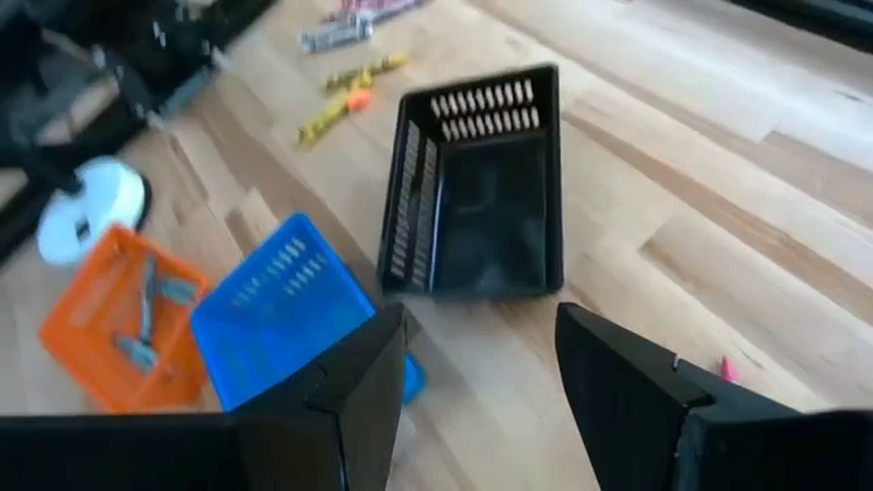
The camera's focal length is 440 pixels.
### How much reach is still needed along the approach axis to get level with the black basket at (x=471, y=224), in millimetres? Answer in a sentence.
Looking down the gripper's axis, the fingertips are behind the black basket at (x=471, y=224) by 213 millimetres.

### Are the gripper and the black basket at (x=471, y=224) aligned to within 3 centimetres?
No

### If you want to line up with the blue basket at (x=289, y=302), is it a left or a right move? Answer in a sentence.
Compared with the jaws, the blue basket at (x=289, y=302) is off to the left.

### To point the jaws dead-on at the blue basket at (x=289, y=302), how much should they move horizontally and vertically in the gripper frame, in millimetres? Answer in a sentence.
In the gripper's own frame, pointing the fingers straight at the blue basket at (x=289, y=302) calls for a shift of 135 millimetres to the left and 111 millimetres down.

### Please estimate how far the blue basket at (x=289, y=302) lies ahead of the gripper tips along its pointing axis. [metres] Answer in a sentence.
The axial distance from the jaws to the blue basket at (x=289, y=302) is 0.218 metres.

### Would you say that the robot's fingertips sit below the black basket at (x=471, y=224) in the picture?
Yes.

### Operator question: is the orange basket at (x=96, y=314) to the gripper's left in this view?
Yes

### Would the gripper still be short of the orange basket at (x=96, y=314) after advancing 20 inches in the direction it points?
No

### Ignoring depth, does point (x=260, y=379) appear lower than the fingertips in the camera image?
Yes.

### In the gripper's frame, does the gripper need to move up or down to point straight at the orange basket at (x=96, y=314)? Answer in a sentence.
For pointing at the orange basket at (x=96, y=314), the required vertical shift in the gripper's frame is down.

